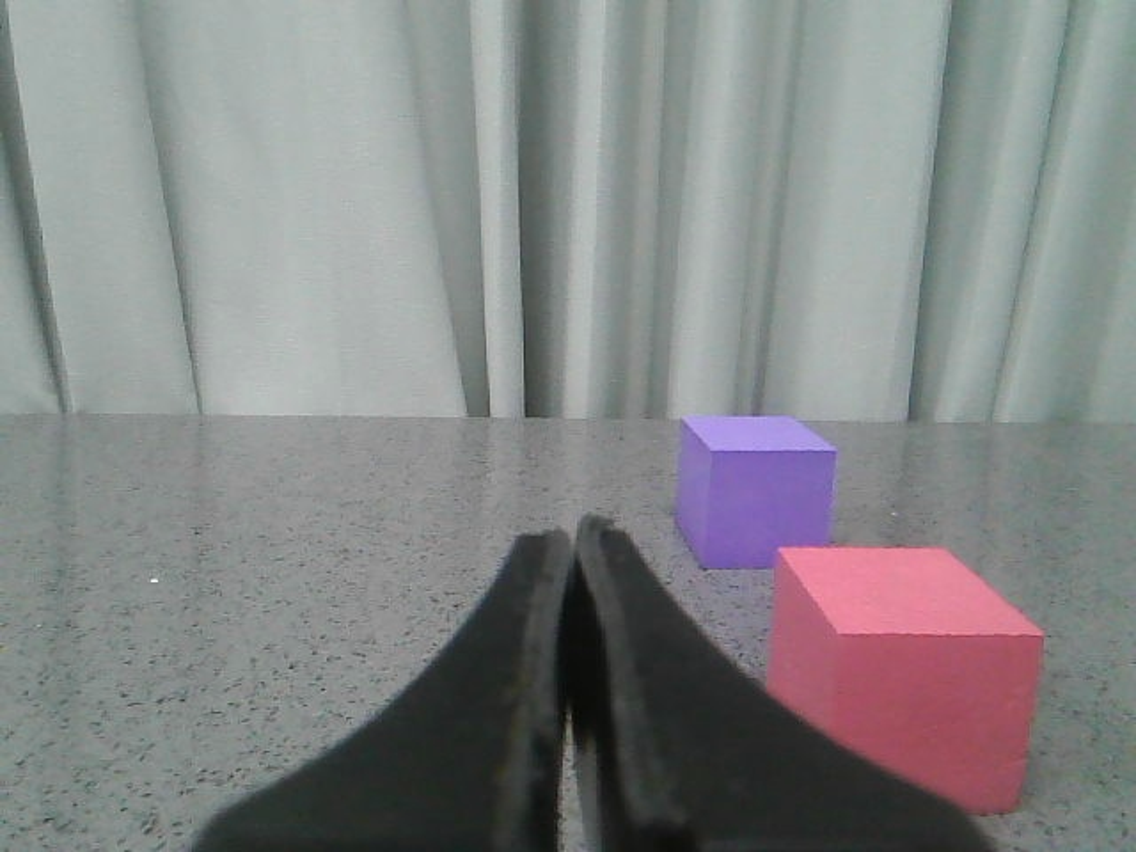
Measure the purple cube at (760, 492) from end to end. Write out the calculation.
Real size: about 7.8 cm
Edges: (679, 490), (833, 494)
Size in pixels = sqrt((833 - 679)^2 + (494 - 490)^2) = 154 px
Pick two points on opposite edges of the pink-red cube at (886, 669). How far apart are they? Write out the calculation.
Real size: about 7.9 cm
Edges: (771, 653), (1033, 691)
Size in pixels = sqrt((1033 - 771)^2 + (691 - 653)^2) = 265 px
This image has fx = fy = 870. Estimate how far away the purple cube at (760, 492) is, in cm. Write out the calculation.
Depth = focal length * real size / size in pixels = 870 * 7.8 / 154 = 44.1 cm
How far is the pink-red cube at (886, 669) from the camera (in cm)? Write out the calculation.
Depth = focal length * real size / size in pixels = 870 * 7.9 / 265 = 25.9 cm
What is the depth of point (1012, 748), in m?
0.25
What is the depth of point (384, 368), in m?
0.66
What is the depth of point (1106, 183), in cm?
67.8
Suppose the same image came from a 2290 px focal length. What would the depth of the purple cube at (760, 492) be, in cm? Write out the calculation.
Depth = focal length * real size / size in pixels = 2290 * 7.8 / 154 = 116.0 cm
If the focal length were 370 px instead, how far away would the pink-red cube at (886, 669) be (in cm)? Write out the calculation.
Depth = focal length * real size / size in pixels = 370 * 7.9 / 265 = 11.0 cm
